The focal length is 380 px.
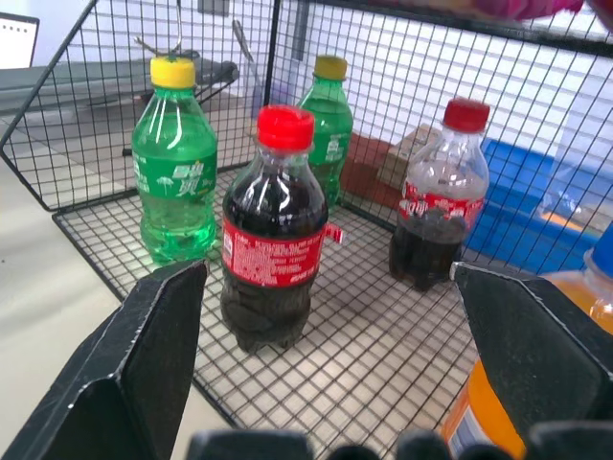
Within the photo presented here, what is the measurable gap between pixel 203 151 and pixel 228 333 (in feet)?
0.444

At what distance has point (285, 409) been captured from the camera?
0.227 meters

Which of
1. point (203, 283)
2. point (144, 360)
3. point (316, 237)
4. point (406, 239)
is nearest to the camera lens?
point (144, 360)

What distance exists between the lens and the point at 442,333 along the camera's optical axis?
0.299 meters

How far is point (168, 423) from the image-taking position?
0.072 m

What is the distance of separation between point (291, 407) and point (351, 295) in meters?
0.117

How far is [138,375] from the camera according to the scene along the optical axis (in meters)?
0.061

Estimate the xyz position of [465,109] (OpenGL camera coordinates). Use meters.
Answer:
(0.128, 0.093, -0.291)

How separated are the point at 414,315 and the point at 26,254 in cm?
31.9

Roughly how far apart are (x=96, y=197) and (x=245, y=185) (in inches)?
9.49

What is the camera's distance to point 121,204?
38.7cm

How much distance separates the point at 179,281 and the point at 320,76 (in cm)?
35.4

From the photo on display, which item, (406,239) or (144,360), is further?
(406,239)

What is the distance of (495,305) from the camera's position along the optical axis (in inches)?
3.31

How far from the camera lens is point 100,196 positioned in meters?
0.383

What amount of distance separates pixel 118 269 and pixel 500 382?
288 millimetres

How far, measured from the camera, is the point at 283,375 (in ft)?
0.807

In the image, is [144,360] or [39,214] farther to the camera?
[39,214]

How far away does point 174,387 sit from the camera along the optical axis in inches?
2.96

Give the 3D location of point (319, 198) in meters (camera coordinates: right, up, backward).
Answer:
(0.012, 0.020, -0.237)

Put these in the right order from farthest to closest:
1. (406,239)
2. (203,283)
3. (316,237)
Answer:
(406,239) > (316,237) > (203,283)

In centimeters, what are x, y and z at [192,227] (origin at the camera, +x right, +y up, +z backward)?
(-9.0, 0.3, -31.6)

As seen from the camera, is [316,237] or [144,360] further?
[316,237]
